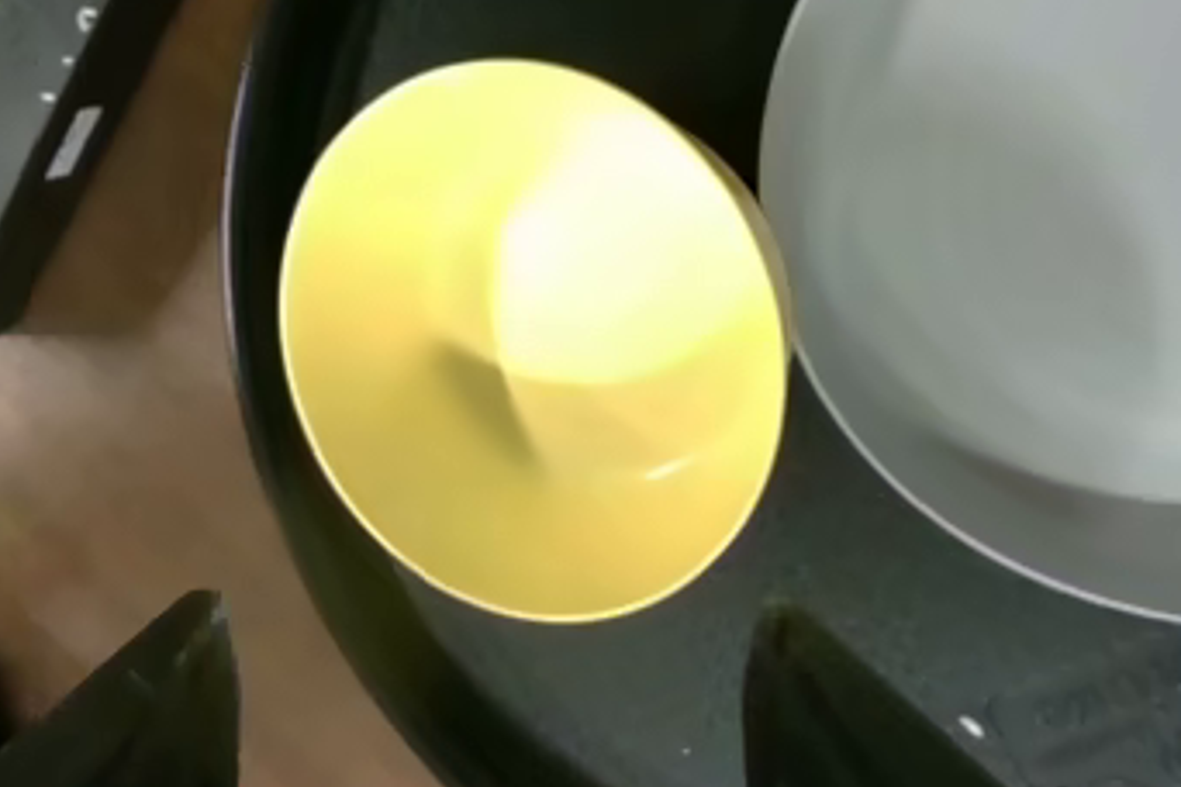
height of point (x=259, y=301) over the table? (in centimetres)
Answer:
1.7 cm
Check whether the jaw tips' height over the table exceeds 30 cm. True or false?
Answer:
false
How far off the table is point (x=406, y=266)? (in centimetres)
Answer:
2.7 cm
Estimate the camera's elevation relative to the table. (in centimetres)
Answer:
28.0 cm
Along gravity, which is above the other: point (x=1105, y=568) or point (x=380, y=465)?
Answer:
point (x=380, y=465)
